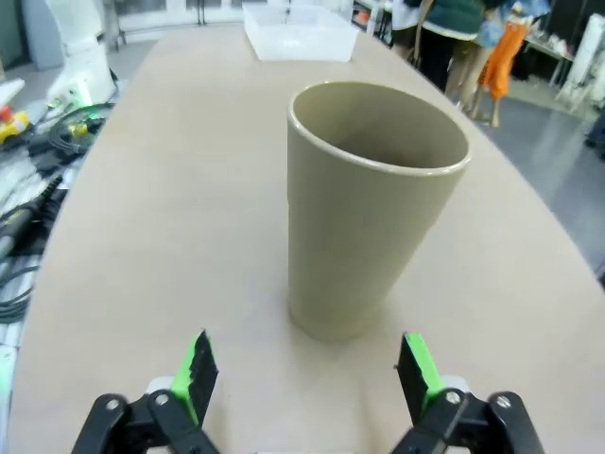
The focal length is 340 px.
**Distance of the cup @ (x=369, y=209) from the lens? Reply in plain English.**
From the lens, the cup @ (x=369, y=209) is about 13.3 cm away.

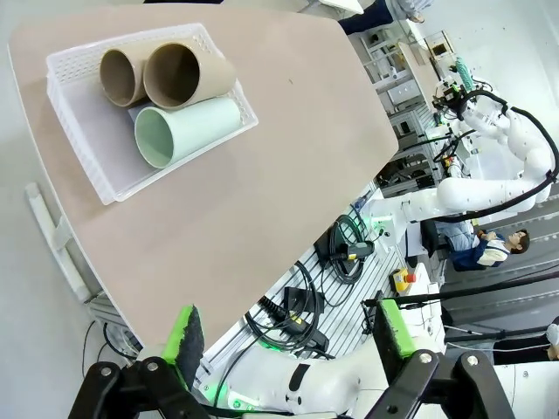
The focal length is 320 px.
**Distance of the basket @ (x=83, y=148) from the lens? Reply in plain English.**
From the lens, the basket @ (x=83, y=148) is about 33.7 cm away.

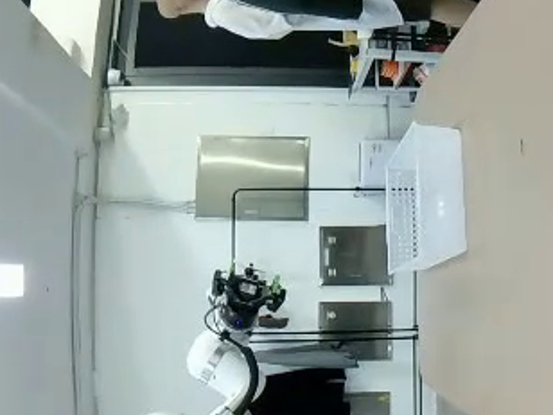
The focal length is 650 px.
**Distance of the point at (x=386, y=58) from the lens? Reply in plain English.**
From the lens, the point at (x=386, y=58) is about 310.1 cm away.

